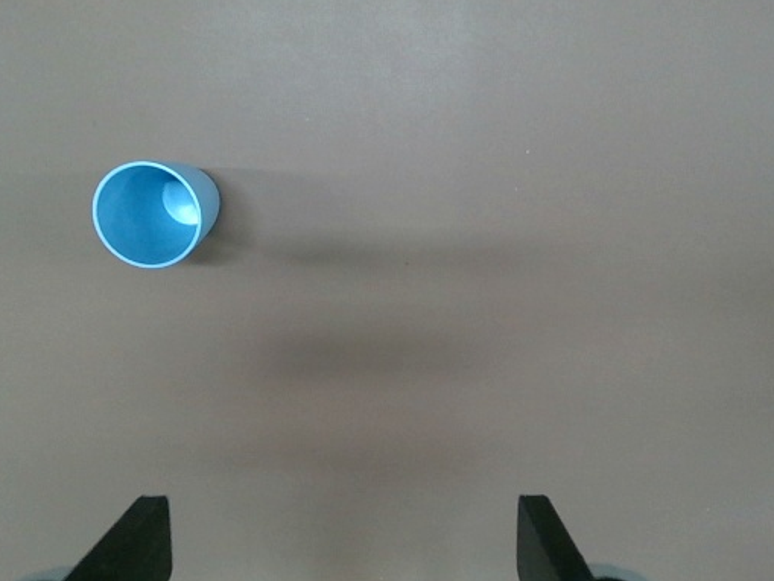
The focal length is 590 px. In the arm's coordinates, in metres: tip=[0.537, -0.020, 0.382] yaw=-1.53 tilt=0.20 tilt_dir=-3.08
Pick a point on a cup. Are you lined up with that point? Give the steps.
Cup: at (155, 213)
Where the gripper would land: (369, 230)
Offset right in the picture ≈ -0.184 m
Offset up in the picture ≈ 0.025 m
Picture right, in the arm's axes = (cos(yaw), sin(yaw)) = (cos(-1.53), sin(-1.53)) = (0.041, -0.999)
Picture up, in the arm's axes = (-sin(yaw), cos(yaw)) = (0.999, 0.041)
Move = offset right × picture right + offset up × picture up = -0.184 × (0.041, -0.999) + 0.025 × (0.999, 0.041) = (0.017, 0.185) m
Target = tip + move = (0.537, -0.020) + (0.017, 0.185) = (0.554, 0.165) m
Distance to move = √(0.017² + 0.185²) = 0.186 m
Lined up (within 0.02 m)? 0.186 ≥ 0.02, so no
